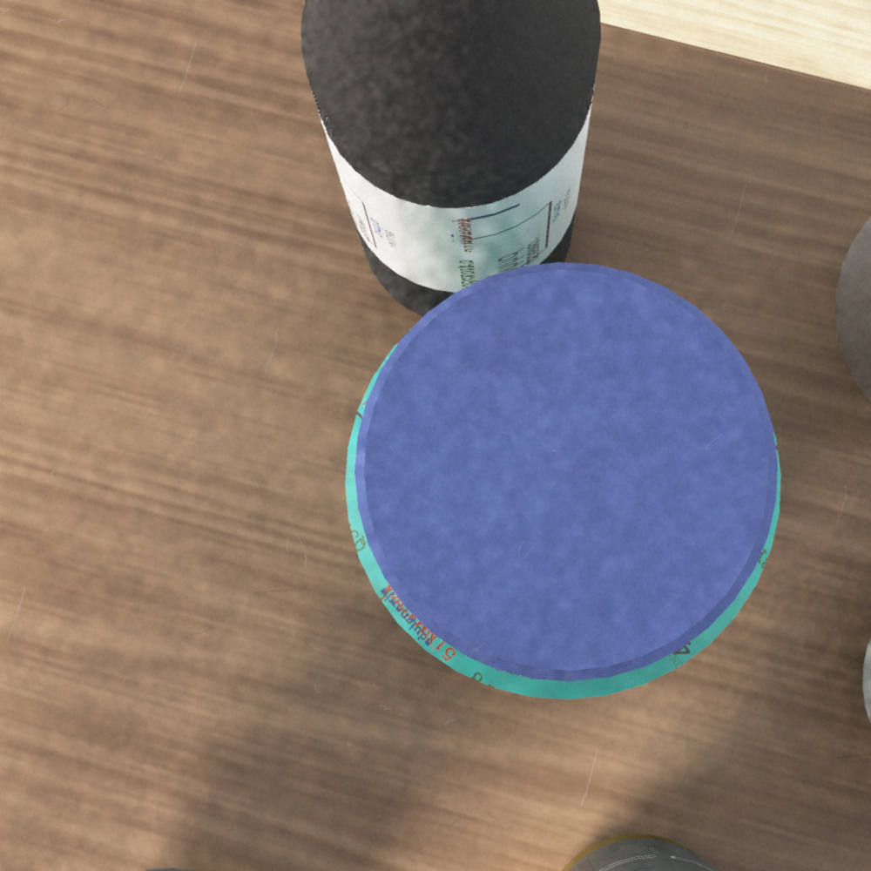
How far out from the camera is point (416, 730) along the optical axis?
17.52 inches

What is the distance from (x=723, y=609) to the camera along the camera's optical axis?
0.309 m

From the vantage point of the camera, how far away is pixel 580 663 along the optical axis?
307 mm

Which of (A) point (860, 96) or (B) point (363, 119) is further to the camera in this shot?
(A) point (860, 96)

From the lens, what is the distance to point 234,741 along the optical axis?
446mm

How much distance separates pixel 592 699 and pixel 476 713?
1.24 inches

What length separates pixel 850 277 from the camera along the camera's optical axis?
43.8 centimetres

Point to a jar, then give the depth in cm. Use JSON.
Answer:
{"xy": [563, 481], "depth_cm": 31.2}

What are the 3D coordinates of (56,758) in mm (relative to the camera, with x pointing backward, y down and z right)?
(-448, 88, -103)

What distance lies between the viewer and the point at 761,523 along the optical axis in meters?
0.309

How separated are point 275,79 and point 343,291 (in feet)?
0.215

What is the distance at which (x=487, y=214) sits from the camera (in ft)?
1.164

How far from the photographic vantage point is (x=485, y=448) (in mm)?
314

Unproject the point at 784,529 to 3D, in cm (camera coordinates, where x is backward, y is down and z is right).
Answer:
(-44.9, 2.5, 9.5)

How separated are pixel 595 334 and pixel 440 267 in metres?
0.090

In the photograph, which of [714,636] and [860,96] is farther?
[860,96]

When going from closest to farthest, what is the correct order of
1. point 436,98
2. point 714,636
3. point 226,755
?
point 436,98 → point 714,636 → point 226,755

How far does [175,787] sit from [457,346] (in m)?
0.186
